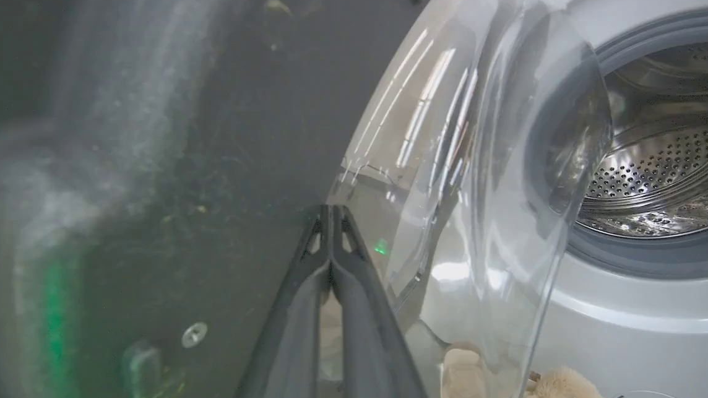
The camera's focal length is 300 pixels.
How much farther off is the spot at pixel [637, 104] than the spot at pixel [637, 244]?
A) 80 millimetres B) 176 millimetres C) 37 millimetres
B
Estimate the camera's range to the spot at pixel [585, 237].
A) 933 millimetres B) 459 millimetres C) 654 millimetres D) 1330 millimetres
B
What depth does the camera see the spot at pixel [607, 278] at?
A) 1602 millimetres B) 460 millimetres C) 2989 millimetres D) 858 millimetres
B
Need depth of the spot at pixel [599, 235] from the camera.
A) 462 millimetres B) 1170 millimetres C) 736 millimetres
A
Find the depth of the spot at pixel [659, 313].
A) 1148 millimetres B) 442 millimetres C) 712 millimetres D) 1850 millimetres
B
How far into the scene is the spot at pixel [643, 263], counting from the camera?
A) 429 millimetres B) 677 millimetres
A
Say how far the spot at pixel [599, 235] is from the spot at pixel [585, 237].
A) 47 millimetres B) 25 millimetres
B
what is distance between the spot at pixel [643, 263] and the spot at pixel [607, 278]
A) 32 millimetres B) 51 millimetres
B
